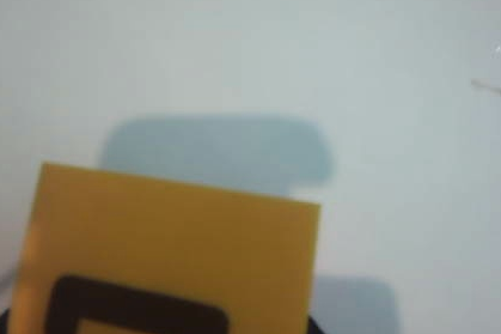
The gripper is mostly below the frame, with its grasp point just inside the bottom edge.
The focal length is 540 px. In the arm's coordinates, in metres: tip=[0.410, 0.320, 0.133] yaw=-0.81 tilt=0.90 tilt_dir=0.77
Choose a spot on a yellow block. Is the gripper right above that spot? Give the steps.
Yellow block: at (162, 292)
Where the gripper would land: (159, 326)
Offset right in the image ≈ 0.001 m
Offset up in the image ≈ 0.005 m
Image right, in the arm's axes = (cos(yaw), sin(yaw)) = (cos(-0.81), sin(-0.81)) = (0.689, -0.724)
Image up, in the arm's axes = (-sin(yaw), cos(yaw)) = (0.724, 0.689)
Move = offset right * image right + offset up * image up = 0.001 * (0.689, -0.724) + 0.005 * (0.724, 0.689) = (0.004, 0.003) m
Target = tip + move = (0.410, 0.320) + (0.004, 0.003) = (0.414, 0.323) m
Length of the move = sqrt(0.004^2 + 0.003^2) = 0.005 m
Lined up (within 0.02 m)? 0.005 < 0.02, so yes
